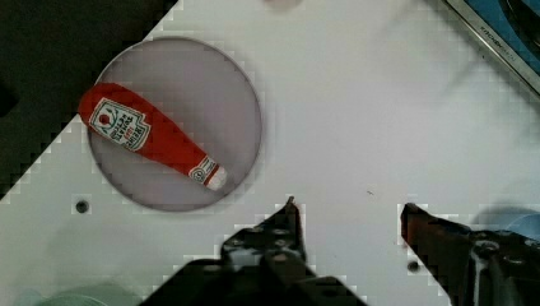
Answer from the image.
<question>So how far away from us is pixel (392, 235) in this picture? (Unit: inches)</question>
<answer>22.7 inches</answer>
